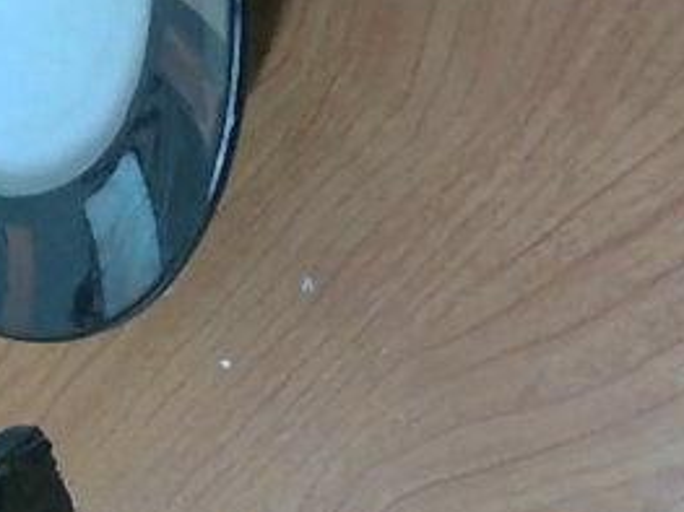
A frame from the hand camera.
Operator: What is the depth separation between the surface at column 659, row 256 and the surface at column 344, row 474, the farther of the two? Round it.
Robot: About 0.08m
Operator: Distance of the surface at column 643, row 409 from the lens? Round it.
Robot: About 0.18m
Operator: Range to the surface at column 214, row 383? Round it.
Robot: About 0.26m
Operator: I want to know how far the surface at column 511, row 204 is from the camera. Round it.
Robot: About 0.18m
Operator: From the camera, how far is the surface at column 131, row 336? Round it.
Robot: About 0.28m
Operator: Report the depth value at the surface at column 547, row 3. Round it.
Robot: About 0.16m
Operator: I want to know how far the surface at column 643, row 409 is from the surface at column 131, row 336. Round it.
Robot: About 0.14m
